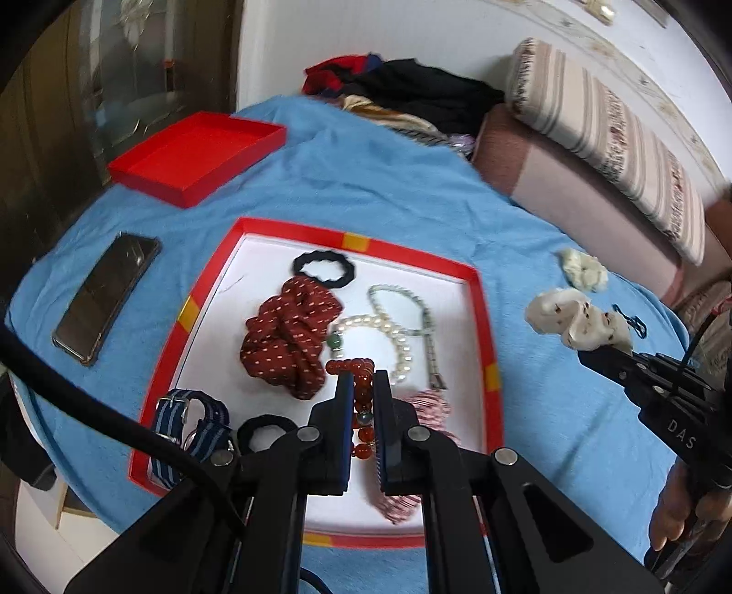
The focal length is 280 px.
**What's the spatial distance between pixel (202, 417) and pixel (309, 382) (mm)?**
89 millimetres.

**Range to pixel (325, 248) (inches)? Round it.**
11 inches.

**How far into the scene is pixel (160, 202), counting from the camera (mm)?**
287 millimetres.

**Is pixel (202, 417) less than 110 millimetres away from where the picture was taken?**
No.

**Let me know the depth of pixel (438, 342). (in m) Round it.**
0.25 metres.

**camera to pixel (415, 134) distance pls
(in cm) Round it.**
51 centimetres.

